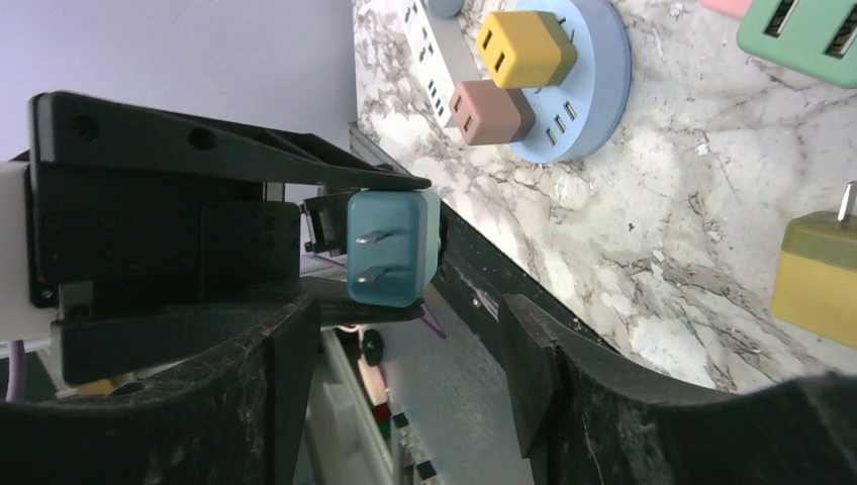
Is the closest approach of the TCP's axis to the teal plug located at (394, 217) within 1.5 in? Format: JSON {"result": true}
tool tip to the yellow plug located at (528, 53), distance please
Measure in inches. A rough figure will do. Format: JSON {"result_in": 7}
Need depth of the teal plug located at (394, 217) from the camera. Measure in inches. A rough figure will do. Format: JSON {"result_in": 6}
